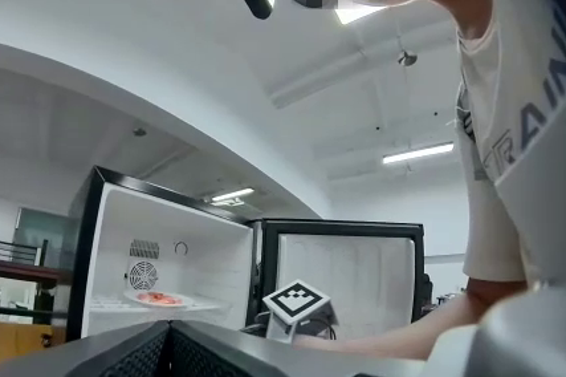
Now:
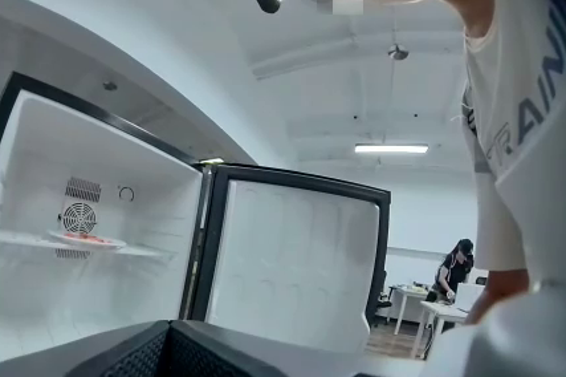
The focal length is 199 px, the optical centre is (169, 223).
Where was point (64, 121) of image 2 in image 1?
[139, 204]
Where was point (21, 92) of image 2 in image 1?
[105, 185]
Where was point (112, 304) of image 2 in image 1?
hidden
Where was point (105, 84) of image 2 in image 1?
[134, 131]
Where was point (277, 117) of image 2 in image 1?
[301, 141]
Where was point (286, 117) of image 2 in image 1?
[310, 139]
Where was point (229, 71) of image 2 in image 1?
[250, 105]
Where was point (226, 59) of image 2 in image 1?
[244, 94]
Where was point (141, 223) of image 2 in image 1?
[196, 275]
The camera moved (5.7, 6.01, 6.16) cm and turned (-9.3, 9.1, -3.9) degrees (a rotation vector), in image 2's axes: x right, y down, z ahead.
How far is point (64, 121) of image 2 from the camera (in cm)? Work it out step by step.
In image 1: (139, 204)
Lens distortion: too large to triangulate
Estimated depth ~ 26.1 cm
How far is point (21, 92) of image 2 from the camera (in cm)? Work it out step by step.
In image 1: (105, 185)
Lens distortion: too large to triangulate
Estimated depth ~ 19.6 cm
